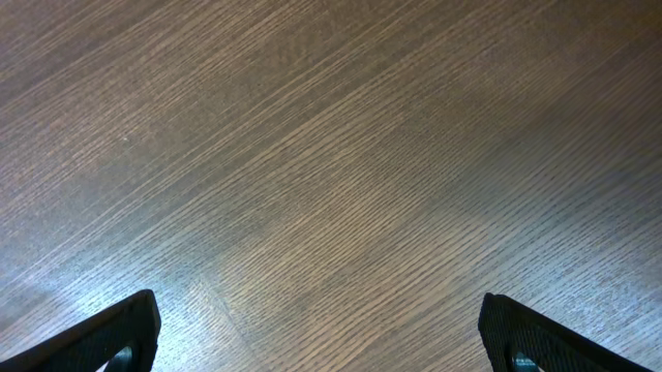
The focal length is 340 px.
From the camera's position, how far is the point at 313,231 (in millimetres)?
217

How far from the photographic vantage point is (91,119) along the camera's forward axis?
226 mm

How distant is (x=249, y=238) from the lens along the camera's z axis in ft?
0.72

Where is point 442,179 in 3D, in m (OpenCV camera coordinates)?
(0.074, -0.004, 0.216)

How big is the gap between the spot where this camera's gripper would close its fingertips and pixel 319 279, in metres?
0.12

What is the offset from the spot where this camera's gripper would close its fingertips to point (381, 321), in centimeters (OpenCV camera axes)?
(3.4, 5.3, 11.8)

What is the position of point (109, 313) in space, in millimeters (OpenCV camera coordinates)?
(-49, 29, 75)

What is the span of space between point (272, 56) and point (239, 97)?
1.40 inches

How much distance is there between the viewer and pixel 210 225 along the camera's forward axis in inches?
8.66

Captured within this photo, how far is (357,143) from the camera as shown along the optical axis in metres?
0.22

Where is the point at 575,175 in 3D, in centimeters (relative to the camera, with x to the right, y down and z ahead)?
(15.9, -0.6, 21.3)

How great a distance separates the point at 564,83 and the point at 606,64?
3.0cm

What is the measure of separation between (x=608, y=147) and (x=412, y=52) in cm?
14.0

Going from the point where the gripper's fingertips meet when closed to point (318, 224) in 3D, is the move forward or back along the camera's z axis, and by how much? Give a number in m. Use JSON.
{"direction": "forward", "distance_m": 0.123}

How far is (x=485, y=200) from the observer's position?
0.704ft

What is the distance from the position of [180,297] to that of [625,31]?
33.8 cm

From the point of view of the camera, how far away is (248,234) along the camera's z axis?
219 millimetres

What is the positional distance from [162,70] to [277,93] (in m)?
0.08

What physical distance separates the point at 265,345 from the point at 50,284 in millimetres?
150

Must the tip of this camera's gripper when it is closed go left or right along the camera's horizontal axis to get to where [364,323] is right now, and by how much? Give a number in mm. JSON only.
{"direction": "right", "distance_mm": 24}

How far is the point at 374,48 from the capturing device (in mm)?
222

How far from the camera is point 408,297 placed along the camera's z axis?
213 mm
